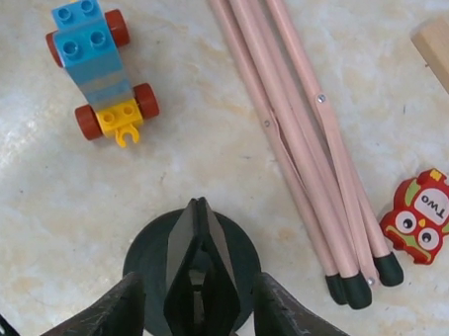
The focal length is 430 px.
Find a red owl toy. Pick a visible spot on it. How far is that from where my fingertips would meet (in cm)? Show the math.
Where the fingertips would meet: pixel (198, 279), depth ≈ 14.9 cm
Red owl toy: pixel (423, 217), depth ≈ 34.2 cm
Forward = object depth − fingertip depth = 34.2 − 14.9 = 19.3 cm
Right of the fingertips ≈ 17.6 cm
Down from the fingertips ≈ -2.2 cm
Distance = √(forward² + right² + down²) = √(19.3² + 17.6² + (-2.2)²) = 26.2 cm
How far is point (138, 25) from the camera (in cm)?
35.6
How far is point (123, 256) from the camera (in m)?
0.345
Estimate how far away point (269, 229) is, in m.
0.353
